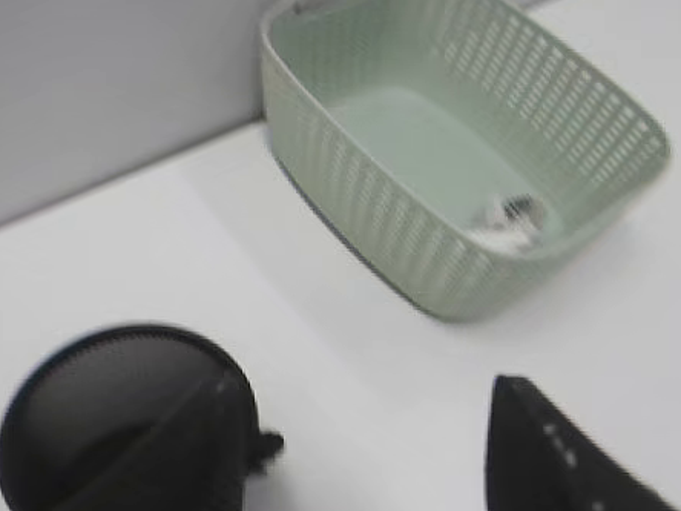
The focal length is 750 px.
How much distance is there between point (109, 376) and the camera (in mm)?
274

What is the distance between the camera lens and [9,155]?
14.72 inches

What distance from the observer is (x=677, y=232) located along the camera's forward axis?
475 millimetres

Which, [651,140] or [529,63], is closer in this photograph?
[651,140]

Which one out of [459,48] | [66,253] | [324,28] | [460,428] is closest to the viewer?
[460,428]

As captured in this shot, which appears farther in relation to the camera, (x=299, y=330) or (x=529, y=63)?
(x=529, y=63)

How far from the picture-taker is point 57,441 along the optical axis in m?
0.257

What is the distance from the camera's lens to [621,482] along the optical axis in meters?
0.087

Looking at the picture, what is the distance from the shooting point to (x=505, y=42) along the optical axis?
0.456 m

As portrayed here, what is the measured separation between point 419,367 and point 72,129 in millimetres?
216

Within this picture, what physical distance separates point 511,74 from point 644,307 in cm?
16.0

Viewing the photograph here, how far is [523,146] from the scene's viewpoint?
1.553ft

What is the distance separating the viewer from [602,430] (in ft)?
1.272

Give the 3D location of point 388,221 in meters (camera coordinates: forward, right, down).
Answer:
(0.367, 0.024, -0.016)

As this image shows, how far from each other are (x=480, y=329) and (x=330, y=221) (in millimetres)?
106

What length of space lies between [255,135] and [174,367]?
22.8cm

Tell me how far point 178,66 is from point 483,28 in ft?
0.620

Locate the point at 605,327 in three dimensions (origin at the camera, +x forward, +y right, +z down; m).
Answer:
(0.425, 0.148, 0.040)

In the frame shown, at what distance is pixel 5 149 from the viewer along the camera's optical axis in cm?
36.9

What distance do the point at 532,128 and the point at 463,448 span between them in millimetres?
205

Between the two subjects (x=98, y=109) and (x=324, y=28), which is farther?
(x=324, y=28)

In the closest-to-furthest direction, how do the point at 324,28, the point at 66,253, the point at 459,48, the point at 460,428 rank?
the point at 460,428 < the point at 66,253 < the point at 324,28 < the point at 459,48

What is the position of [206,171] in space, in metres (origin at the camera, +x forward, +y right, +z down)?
(0.450, -0.080, -0.051)
